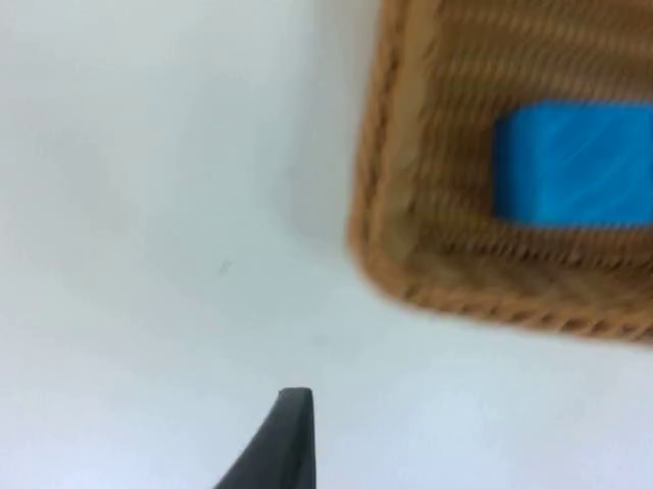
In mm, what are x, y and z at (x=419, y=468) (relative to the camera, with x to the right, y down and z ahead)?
(45, 106, 314)

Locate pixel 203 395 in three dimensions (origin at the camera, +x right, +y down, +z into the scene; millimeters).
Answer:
(-61, 67, 299)

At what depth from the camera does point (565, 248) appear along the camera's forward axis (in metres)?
0.304

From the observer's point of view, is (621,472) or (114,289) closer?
(114,289)

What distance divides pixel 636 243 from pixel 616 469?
0.118m

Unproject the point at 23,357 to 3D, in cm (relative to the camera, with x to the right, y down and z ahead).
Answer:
(-14.0, 4.6, 28.9)

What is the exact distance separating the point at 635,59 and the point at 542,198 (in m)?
0.111

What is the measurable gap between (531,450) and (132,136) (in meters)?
0.250

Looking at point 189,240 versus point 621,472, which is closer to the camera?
point 189,240

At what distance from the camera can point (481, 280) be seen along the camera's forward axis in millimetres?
263

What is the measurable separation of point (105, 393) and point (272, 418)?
217 millimetres

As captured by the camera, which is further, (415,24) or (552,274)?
(552,274)

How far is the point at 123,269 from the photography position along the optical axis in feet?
0.960

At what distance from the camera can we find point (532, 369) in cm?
31.9

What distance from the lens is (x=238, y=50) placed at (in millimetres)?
295

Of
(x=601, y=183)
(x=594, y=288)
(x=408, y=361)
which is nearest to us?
(x=601, y=183)

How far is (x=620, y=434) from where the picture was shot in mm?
327

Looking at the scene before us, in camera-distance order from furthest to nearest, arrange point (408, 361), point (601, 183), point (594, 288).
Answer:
point (408, 361), point (594, 288), point (601, 183)

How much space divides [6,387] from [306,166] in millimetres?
172

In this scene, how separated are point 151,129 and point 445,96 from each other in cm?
13.7

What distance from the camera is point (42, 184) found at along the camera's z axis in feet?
0.942

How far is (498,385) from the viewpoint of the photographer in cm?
31.8

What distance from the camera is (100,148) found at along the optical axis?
0.289 meters
